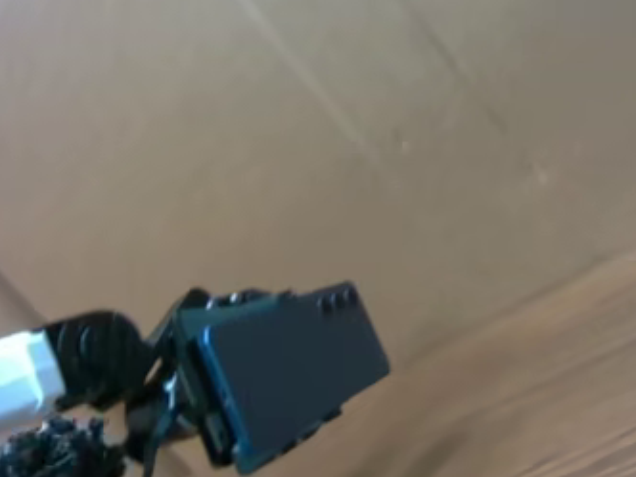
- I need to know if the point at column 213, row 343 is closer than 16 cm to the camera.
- no
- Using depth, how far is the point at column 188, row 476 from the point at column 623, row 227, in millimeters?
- 856 mm
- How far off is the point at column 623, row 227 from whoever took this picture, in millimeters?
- 587 mm
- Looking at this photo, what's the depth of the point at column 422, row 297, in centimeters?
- 73.7 cm
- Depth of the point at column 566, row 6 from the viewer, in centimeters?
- 52.3 cm
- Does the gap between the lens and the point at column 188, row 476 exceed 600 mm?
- yes
